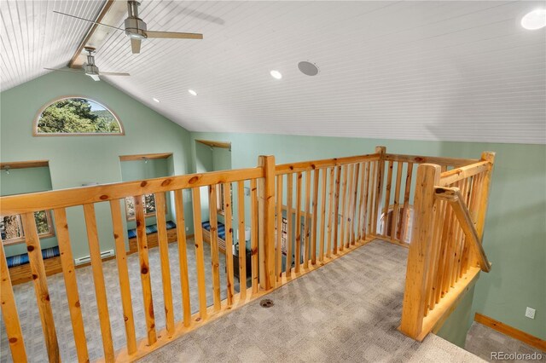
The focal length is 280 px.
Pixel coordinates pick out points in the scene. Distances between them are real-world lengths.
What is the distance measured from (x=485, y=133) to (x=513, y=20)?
1687mm

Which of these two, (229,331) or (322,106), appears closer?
(229,331)

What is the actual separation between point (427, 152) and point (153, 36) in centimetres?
369

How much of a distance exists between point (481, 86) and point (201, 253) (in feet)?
9.45

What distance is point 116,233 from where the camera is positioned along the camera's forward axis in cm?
142

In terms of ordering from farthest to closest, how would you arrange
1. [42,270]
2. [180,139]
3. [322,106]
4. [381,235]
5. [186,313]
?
[180,139]
[322,106]
[381,235]
[186,313]
[42,270]

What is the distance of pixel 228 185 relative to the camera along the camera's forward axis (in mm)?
1796

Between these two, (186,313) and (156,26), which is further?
(156,26)

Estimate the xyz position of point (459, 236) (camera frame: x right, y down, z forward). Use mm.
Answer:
(1496, 442, 2221)

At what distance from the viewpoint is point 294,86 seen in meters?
3.83

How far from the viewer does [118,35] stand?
3.83m

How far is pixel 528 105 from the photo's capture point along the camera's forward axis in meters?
2.59

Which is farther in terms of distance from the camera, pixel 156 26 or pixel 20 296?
pixel 20 296

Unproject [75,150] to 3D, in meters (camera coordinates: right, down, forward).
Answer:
(-4.91, -0.77, 6.88)

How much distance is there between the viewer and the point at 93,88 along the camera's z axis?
7035mm

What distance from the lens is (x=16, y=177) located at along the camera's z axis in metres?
6.65

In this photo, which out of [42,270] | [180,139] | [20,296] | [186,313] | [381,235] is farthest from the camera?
[180,139]

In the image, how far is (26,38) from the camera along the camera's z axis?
10.2 feet

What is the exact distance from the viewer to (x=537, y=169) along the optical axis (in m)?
3.04

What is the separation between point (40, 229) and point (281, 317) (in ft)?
26.5

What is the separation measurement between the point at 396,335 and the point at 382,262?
1010 millimetres

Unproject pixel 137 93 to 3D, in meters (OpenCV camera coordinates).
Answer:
(-3.42, -2.23, 7.00)

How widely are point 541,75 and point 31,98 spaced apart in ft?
28.3
